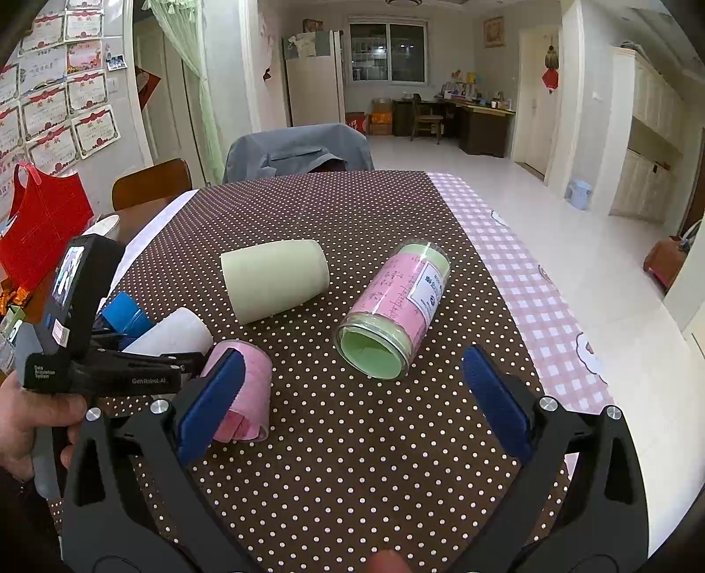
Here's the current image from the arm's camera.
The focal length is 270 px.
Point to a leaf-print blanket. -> No leaf-print blanket in this image
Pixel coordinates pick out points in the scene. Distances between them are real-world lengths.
I want to know how far the point at column 310, row 305 is from the point at column 421, row 44. -> 205 inches
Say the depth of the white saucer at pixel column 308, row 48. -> Not visible
